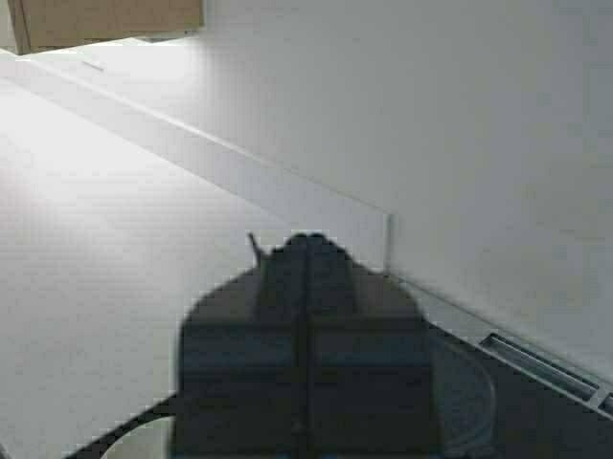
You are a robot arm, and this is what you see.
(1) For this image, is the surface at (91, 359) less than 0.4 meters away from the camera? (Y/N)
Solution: N.
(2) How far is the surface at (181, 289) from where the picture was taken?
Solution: Approximately 0.898 meters.
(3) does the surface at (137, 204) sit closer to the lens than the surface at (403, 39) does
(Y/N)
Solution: N.
